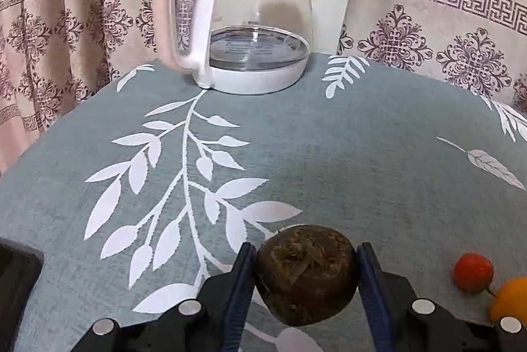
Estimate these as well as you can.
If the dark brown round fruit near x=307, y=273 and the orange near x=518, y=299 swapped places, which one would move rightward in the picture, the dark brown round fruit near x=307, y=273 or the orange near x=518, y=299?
The dark brown round fruit.
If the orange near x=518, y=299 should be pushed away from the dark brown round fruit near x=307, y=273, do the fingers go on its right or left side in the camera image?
Left.
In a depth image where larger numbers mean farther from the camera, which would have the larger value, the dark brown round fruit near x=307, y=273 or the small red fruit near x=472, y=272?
The small red fruit.
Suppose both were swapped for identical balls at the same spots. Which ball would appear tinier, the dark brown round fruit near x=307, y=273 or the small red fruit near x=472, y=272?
The small red fruit.
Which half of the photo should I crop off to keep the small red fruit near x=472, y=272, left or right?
Left.
